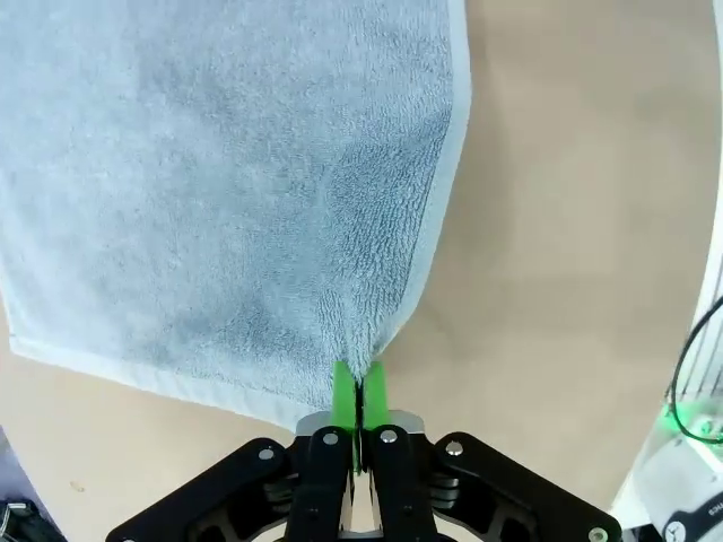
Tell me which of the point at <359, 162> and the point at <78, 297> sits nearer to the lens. point at <359, 162>
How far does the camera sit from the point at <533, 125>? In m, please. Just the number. 0.176
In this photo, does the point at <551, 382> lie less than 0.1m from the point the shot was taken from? no
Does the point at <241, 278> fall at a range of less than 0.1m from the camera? no
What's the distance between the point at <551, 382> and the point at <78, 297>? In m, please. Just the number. 0.306
